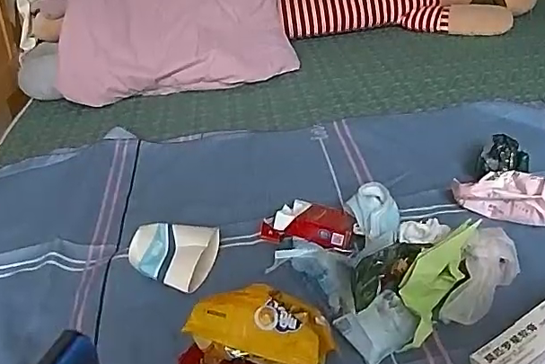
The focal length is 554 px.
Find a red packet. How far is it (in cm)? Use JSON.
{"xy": [313, 224], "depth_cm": 60.5}
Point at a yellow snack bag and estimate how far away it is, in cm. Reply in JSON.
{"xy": [259, 327], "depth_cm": 42.9}
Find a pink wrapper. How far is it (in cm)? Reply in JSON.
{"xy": [510, 197], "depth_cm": 61.5}
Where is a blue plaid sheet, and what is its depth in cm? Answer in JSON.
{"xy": [3, 268], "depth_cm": 61.0}
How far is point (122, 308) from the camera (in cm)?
55.4
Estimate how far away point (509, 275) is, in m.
0.534
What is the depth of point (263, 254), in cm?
62.0
